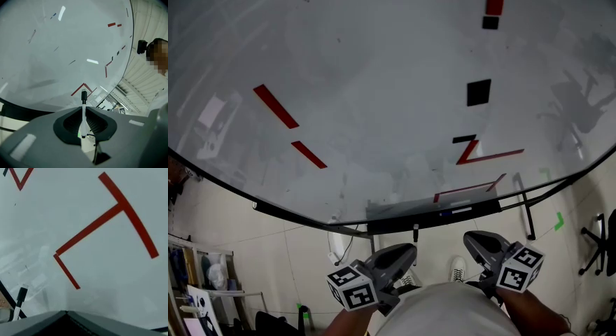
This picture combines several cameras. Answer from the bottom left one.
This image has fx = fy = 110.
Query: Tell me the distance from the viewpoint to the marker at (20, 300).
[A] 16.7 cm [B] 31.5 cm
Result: A
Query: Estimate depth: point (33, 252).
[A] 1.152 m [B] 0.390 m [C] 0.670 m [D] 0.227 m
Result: D
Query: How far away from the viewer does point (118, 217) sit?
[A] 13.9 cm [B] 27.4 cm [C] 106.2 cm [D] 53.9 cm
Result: A
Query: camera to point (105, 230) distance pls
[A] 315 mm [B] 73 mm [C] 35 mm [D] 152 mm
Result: D
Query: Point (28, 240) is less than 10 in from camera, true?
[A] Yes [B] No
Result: A
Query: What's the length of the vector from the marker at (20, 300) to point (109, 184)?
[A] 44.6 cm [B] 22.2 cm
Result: B
